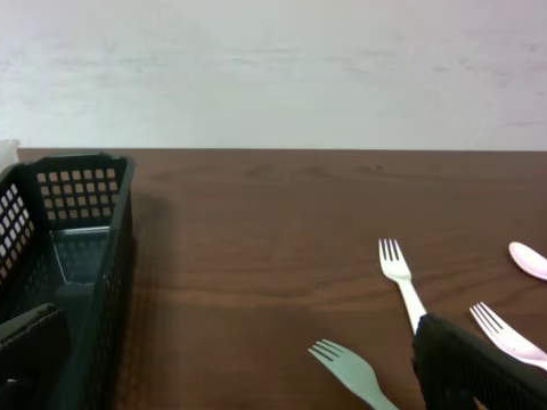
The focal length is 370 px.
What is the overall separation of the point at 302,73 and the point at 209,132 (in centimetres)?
17.3

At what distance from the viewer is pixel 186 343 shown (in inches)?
11.39

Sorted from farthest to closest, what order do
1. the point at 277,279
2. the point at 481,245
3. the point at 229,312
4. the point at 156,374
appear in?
the point at 481,245 > the point at 277,279 > the point at 229,312 > the point at 156,374

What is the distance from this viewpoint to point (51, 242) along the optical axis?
0.38 metres

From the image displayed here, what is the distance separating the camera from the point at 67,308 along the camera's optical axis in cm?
30.8

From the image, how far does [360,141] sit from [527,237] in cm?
27.4

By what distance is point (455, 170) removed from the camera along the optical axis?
56.9 cm

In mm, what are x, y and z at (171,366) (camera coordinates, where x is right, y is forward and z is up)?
(-77, 272, -121)

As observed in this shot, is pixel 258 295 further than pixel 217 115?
No

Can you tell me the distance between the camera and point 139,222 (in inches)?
16.94

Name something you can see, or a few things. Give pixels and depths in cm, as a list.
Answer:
- black basket (49,256): 36.3 cm

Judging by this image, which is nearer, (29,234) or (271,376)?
(271,376)

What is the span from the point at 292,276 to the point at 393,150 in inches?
13.88

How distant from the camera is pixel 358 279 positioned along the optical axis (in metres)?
0.36

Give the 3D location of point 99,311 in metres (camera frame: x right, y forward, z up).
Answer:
(-0.106, 0.216, -0.065)

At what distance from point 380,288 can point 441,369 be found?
0.28 m

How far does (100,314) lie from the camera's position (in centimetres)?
22.0

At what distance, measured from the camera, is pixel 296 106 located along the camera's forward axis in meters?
0.58
